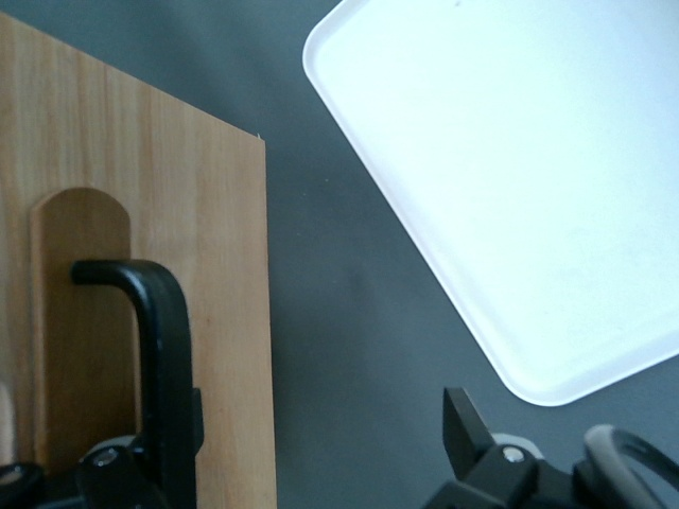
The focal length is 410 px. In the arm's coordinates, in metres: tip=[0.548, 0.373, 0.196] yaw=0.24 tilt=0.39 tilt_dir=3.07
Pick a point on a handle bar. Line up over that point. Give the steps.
Handle bar: pixel (160, 349)
Where the gripper would land: (426, 311)
Gap right in the picture ≈ -0.019 m
Gap up in the picture ≈ 0.029 m (measured parallel to the ground, though from here the point appears below the landing spot)
Picture right, in the arm's axes = (cos(yaw), sin(yaw)) = (cos(0.24), sin(0.24)) = (0.971, 0.238)
Picture up, in the arm's axes = (-sin(yaw), cos(yaw)) = (-0.238, 0.971)
Move = gap right · picture right + gap up · picture up = -0.019 · (0.971, 0.238) + 0.029 · (-0.238, 0.971) = (-0.025, 0.024) m
New position = tip + move = (0.548, 0.373) + (-0.025, 0.024) = (0.523, 0.397) m
Length of the move = √((-0.025)² + 0.024²) = 0.035 m
Lined up before moving (within 0.02 m)? 0.035 ≥ 0.02, so no
